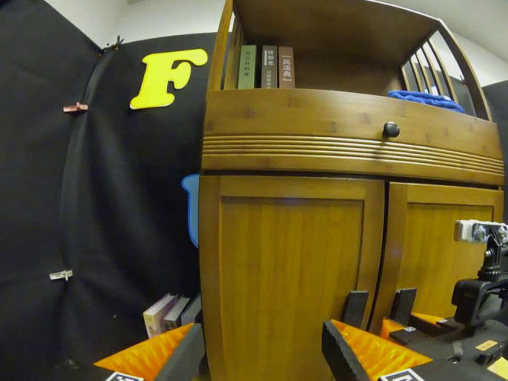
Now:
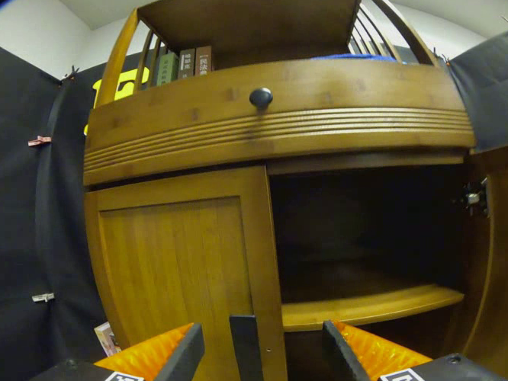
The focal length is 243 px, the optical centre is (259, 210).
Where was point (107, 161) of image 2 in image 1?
[236, 149]
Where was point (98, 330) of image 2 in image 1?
[146, 313]
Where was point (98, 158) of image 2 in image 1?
[223, 144]
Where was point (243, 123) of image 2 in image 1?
[372, 145]
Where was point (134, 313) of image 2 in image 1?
[239, 298]
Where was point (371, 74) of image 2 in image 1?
[452, 124]
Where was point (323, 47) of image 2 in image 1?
[382, 64]
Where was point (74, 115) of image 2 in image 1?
[116, 86]
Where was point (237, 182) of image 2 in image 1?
[363, 190]
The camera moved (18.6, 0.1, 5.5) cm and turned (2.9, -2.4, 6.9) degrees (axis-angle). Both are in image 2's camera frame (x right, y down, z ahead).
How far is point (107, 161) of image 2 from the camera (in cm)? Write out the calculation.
Same point in image 1: (236, 149)
Lens distortion: too large to triangulate
Depth by eye ≈ 29.2 cm
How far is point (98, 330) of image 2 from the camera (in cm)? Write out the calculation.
Same point in image 1: (146, 313)
Lens distortion: too large to triangulate
Depth by eye ≈ 44.3 cm
